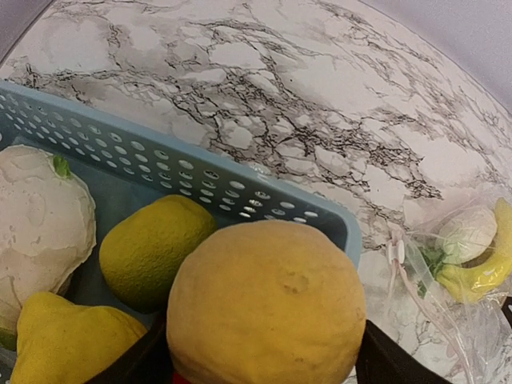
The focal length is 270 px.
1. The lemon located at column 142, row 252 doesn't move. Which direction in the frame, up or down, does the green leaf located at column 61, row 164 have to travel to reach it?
down
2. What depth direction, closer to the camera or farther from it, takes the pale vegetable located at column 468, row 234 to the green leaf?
closer
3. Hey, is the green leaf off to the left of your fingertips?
yep
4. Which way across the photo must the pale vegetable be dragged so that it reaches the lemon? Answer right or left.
left
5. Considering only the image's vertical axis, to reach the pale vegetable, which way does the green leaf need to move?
down
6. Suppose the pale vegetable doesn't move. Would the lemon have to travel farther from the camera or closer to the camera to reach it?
farther
